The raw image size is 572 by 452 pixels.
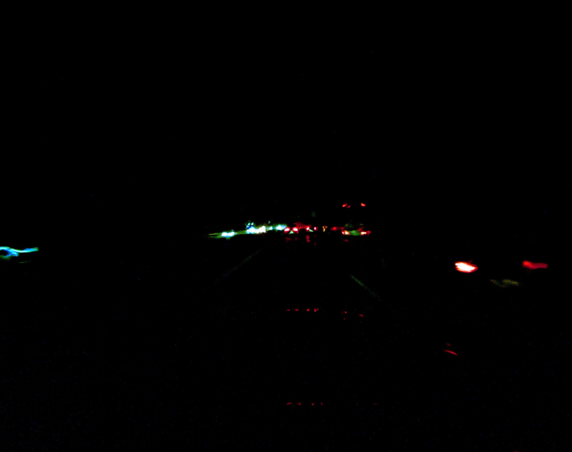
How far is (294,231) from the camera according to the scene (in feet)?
97.9

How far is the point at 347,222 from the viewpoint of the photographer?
25.0 m

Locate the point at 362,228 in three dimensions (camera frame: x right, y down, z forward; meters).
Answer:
(8.40, 0.41, 24.99)

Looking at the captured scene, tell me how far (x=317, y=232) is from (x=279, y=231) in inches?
455

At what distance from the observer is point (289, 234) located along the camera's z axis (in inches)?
1178

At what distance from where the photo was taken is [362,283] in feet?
18.6

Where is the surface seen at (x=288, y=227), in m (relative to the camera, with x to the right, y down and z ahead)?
(-0.23, 0.45, 29.98)

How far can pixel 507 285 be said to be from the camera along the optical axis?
2.92 metres

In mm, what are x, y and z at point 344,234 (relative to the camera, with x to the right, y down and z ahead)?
(6364, 1132, 25080)

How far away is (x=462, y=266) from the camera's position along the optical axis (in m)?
3.64

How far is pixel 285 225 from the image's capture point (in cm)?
3017

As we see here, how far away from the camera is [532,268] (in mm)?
2860

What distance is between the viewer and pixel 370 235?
2471 centimetres

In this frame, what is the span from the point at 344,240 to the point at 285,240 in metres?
8.47

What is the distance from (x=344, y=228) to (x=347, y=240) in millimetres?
1425
